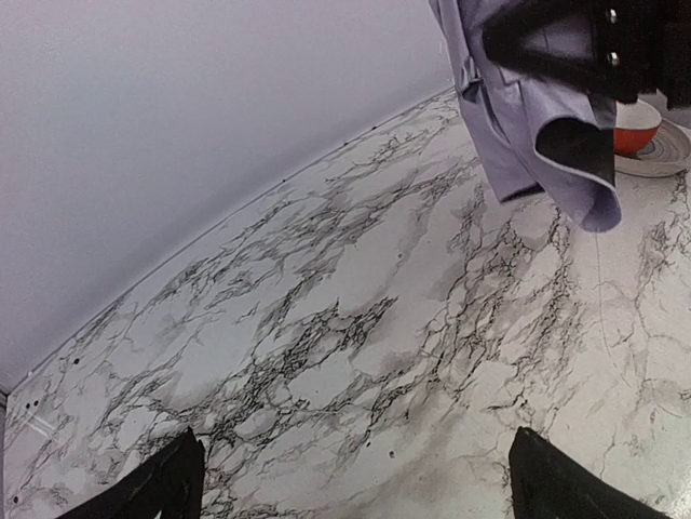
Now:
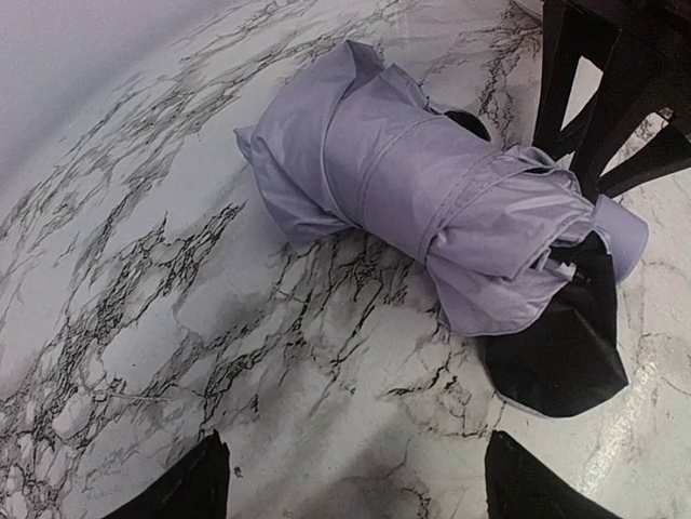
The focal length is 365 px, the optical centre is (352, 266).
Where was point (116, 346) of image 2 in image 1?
[301, 379]
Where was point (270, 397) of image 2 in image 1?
[417, 410]
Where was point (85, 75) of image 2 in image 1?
[242, 177]
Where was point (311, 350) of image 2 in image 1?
[443, 384]
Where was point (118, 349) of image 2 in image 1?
[303, 381]
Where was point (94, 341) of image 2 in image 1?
[280, 375]
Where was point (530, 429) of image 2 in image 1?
[570, 431]
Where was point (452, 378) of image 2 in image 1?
[525, 401]
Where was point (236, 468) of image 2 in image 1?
[391, 452]
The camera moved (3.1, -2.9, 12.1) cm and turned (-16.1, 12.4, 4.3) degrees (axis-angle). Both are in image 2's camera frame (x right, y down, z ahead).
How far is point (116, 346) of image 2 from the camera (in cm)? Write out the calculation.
Match in image 1: (301, 379)
Lens distortion: too large to triangulate
Depth ≈ 17.5 cm
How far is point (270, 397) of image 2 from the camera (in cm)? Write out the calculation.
Match in image 1: (417, 410)
Lens distortion: too large to triangulate
Depth ≈ 15.1 cm
